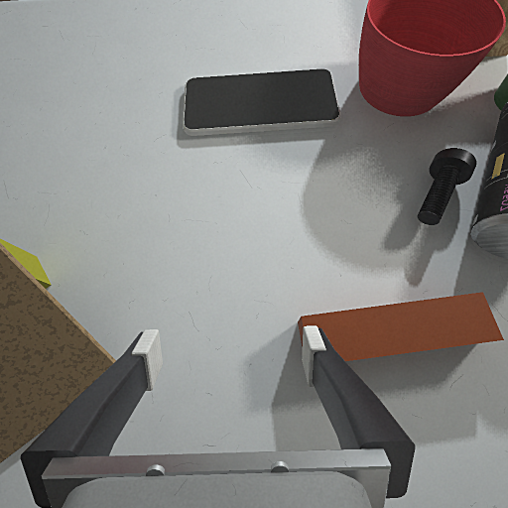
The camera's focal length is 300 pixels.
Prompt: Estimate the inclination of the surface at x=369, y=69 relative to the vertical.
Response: 10 deg.

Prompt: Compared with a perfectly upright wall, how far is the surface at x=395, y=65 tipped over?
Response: 5 deg.

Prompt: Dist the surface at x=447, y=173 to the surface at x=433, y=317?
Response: 0.116 m.

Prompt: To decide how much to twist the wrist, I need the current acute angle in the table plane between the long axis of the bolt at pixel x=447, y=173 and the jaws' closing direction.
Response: 56 deg.

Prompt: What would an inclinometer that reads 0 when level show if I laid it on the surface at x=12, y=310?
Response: 41 deg.

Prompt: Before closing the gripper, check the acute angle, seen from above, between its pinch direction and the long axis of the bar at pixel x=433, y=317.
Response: 6 deg.

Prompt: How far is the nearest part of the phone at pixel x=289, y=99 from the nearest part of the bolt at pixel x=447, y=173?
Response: 0.088 m.

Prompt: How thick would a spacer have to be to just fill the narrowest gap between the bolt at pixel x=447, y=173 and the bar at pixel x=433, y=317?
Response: 0.055 m.

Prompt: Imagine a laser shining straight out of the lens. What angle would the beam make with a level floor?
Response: 69 deg.

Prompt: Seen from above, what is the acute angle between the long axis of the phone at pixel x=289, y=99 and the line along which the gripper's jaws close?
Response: 1 deg.

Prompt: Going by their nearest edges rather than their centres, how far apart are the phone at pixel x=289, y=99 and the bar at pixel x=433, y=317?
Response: 0.172 m.

